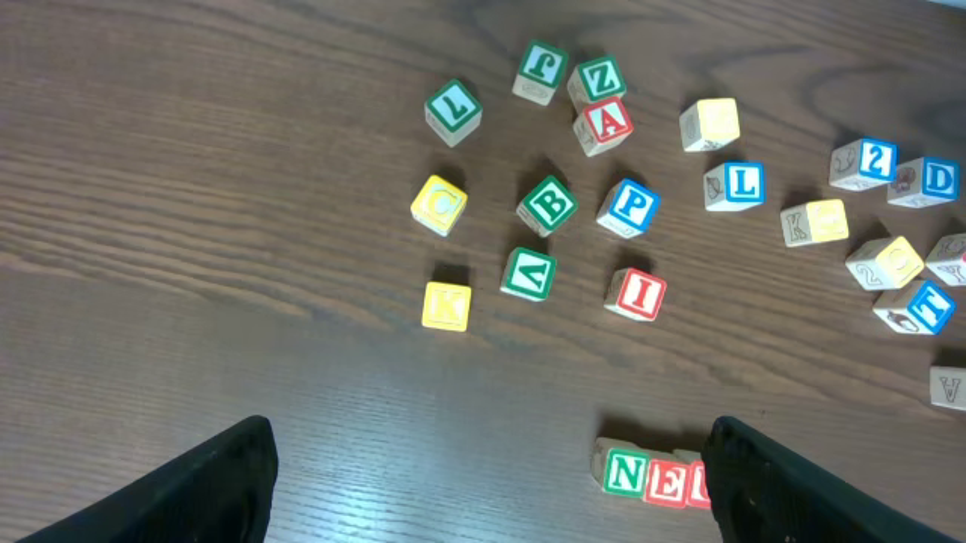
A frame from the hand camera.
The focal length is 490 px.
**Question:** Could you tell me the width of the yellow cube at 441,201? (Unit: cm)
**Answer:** Just about 3.2cm.

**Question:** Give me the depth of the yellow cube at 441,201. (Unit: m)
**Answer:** Looks like 0.337m.

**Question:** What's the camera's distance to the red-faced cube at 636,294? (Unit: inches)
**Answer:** The camera is 13.5in from the red-faced cube at 636,294.

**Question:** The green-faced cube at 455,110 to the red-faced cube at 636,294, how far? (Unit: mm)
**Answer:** roughly 181mm

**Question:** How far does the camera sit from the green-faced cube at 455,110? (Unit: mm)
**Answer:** It's 343mm away.

